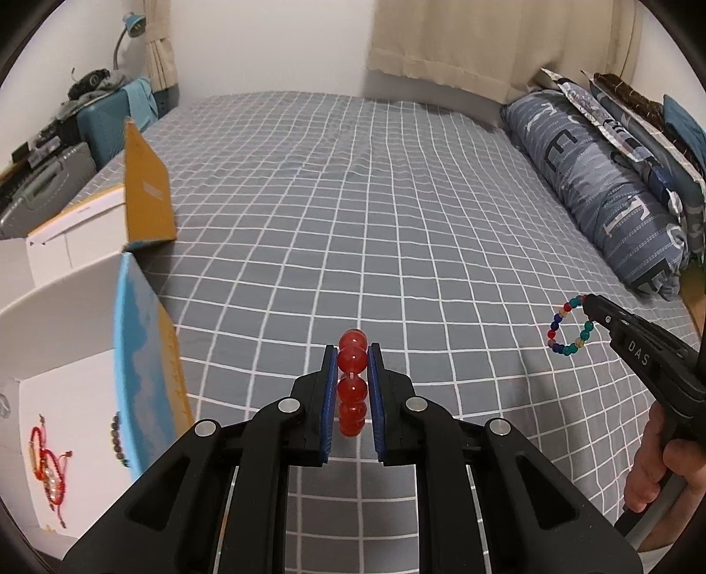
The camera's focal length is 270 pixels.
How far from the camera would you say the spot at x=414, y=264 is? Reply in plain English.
The camera is 36.5 centimeters from the spot at x=414, y=264.

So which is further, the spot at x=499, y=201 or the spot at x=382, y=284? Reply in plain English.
The farther one is the spot at x=499, y=201.

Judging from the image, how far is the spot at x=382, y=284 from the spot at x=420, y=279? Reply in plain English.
5.3 centimeters

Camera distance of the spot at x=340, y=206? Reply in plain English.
Maybe 44.6 centimeters.

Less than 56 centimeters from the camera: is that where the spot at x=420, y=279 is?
yes

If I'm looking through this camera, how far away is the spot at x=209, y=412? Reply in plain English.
20.7 centimeters.

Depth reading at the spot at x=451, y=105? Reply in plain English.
Roughly 86.4 centimeters from the viewpoint.

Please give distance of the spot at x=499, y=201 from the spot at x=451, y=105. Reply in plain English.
Just about 62.7 centimeters.

